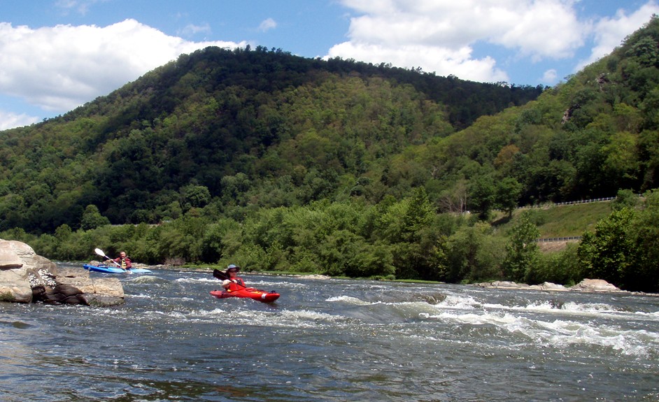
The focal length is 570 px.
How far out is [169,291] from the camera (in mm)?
35062

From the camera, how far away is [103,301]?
23969 mm

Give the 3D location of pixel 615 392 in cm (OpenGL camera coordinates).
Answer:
(620, -415, -1236)

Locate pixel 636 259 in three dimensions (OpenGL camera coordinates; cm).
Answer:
(2726, -521, -5059)

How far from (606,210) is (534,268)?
27.2 metres

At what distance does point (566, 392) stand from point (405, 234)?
2294 inches

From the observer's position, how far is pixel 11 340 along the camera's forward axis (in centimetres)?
1527

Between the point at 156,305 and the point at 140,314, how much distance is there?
3.56 metres

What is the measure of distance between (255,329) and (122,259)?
35.4 m

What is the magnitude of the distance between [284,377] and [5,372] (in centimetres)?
573

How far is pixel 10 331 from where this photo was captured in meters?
16.5

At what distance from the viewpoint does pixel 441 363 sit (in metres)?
14.7

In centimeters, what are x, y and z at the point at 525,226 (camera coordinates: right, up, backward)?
(2038, -262, -5928)

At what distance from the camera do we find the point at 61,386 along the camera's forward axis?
1093cm

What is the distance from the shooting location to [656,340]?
19.7m

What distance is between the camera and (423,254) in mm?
67500

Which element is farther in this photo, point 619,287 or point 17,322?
point 619,287

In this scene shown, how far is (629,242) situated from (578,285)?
622 cm

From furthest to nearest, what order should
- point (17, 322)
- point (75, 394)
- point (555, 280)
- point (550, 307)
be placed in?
point (555, 280) > point (550, 307) > point (17, 322) > point (75, 394)

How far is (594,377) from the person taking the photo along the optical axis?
1378cm

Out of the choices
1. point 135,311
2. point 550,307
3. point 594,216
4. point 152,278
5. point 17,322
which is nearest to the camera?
point 17,322

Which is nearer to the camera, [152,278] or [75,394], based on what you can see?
[75,394]

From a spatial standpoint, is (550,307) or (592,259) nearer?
(550,307)
